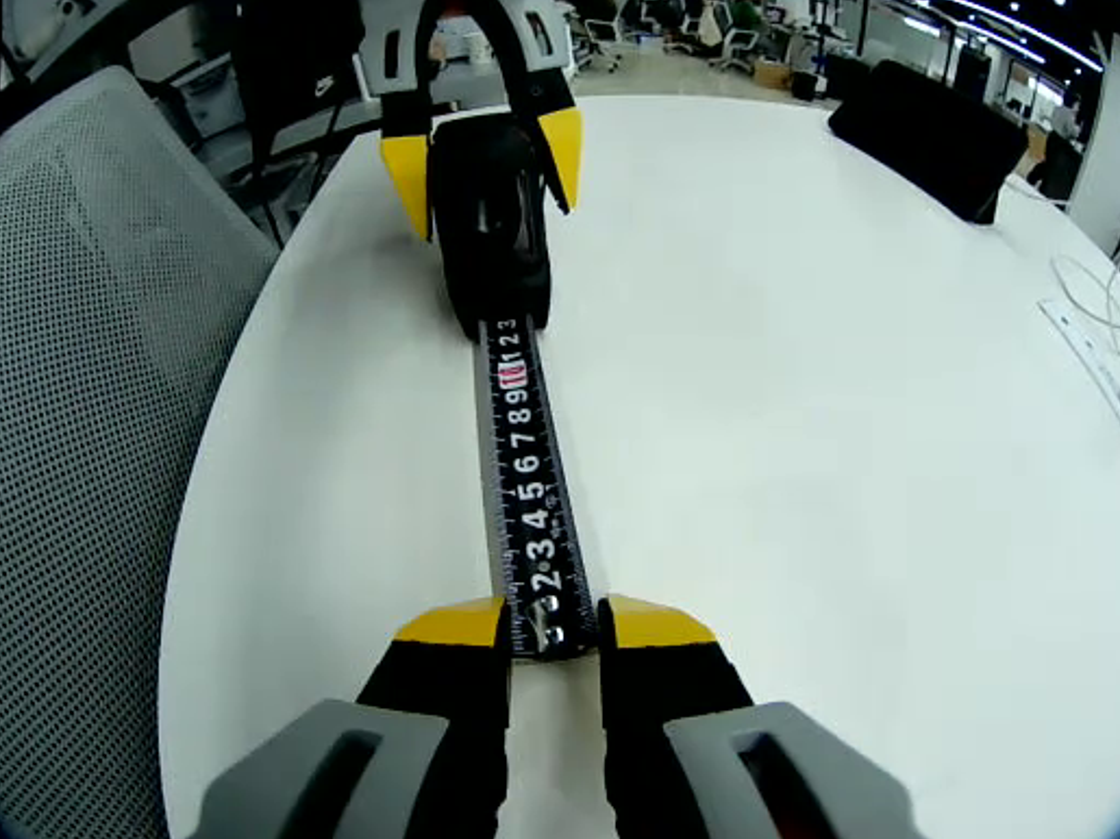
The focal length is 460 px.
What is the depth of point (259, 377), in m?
0.20
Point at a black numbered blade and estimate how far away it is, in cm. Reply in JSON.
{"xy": [527, 490], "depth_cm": 13.9}
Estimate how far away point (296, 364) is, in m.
0.21
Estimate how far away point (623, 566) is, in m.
0.14
